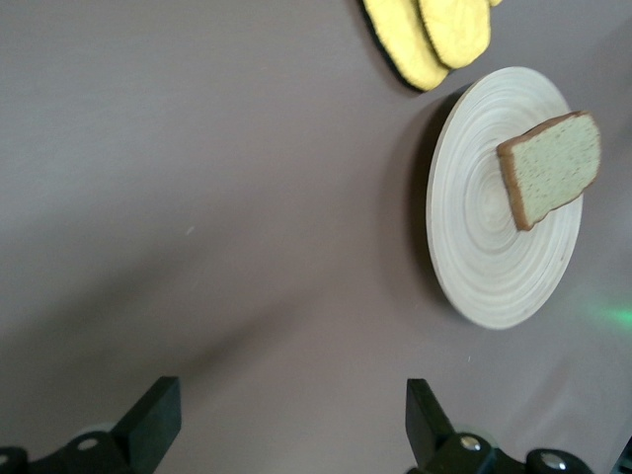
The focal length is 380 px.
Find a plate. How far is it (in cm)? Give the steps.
Pixel: (499, 271)
Endpoints: (504, 69), (504, 328)
Size in the image = 328 - 69 = 259 px
Real size ~ 29.7 cm
Depth = focal length * real size / size in the image = 380 * 29.7 / 259 = 43.6 cm
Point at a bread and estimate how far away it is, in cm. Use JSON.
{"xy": [549, 163], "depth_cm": 45.1}
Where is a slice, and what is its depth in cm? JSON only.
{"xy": [393, 19], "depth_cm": 34.3}
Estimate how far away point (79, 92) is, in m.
0.24
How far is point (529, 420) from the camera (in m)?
0.59
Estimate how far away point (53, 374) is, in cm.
24.5
